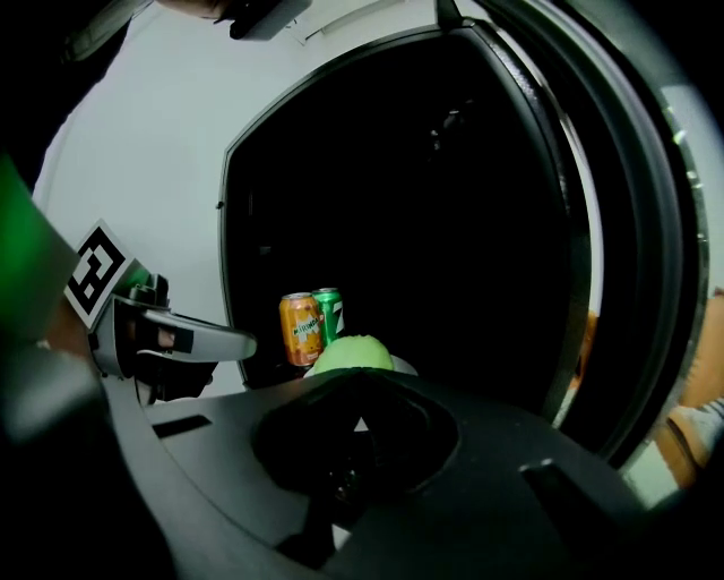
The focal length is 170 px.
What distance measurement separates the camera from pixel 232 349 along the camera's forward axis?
0.461 feet

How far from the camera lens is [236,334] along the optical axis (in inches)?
5.63
